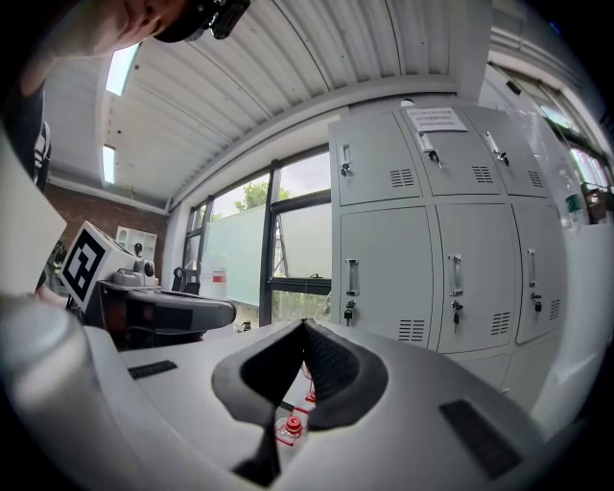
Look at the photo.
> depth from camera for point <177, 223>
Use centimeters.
261.5
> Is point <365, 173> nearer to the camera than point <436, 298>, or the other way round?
point <436, 298>
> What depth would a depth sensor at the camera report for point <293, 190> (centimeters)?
160.5
